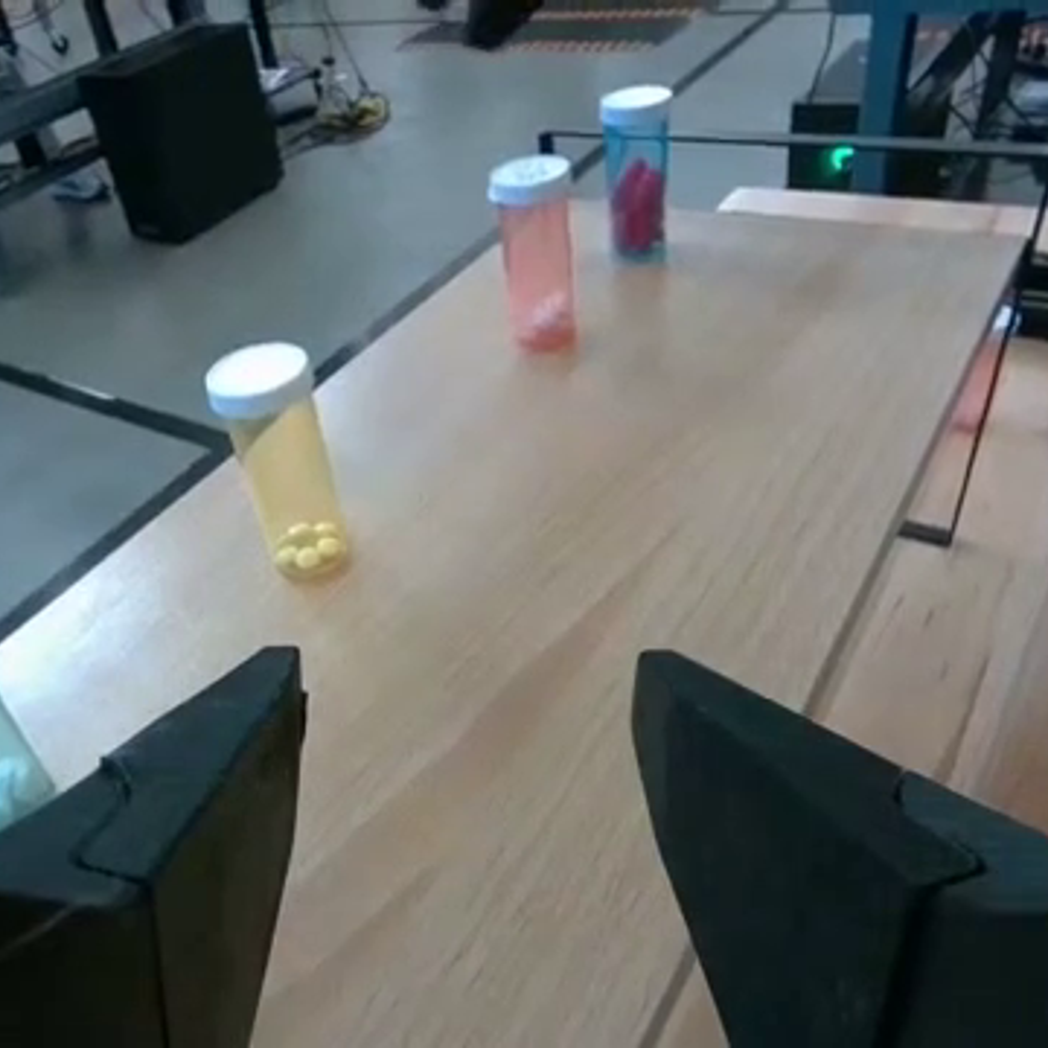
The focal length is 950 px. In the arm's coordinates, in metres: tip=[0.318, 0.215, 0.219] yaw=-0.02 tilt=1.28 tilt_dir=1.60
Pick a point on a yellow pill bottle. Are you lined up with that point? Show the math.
Yellow pill bottle: at (260, 379)
Where the gripper would land if lowered straight down: (549, 1044)
Error right in the picture ≈ -0.049 m
Error up in the picture ≈ 0.131 m
Picture right, in the arm's axes = (cos(yaw), sin(yaw)) = (cos(-0.02), sin(-0.02)) = (1.000, -0.020)
Picture up, in the arm's axes = (-sin(yaw), cos(yaw)) = (0.020, 1.000)
Move = error right * picture right + error up * picture up = -0.049 * (1.000, -0.020) + 0.131 * (0.020, 1.000) = (-0.046, 0.132) m
New position = tip + move = (0.318, 0.215) + (-0.046, 0.132) = (0.272, 0.347) m
Length of the move = sqrt((-0.046)^2 + 0.132^2) = 0.140 m
Lined up (within 0.02 m)? 0.140 >= 0.02, so no
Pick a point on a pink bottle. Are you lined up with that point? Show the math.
Pink bottle: at (531, 184)
Where the gripper would land if lowered straight down: (549, 1044)
Error right in the picture ≈ 0.029 m
Error up in the picture ≈ 0.237 m
Picture right, in the arm's axes = (cos(yaw), sin(yaw)) = (cos(-0.02), sin(-0.02)) = (1.000, -0.020)
Picture up, in the arm's axes = (-sin(yaw), cos(yaw)) = (0.020, 1.000)
Move = error right * picture right + error up * picture up = 0.029 * (1.000, -0.020) + 0.237 * (0.020, 1.000) = (0.034, 0.236) m
New position = tip + move = (0.318, 0.215) + (0.034, 0.236) = (0.352, 0.451) m
Length of the move = sqrt(0.034^2 + 0.236^2) = 0.238 m
Lined up (within 0.02 m)? 0.238 >= 0.02, so no
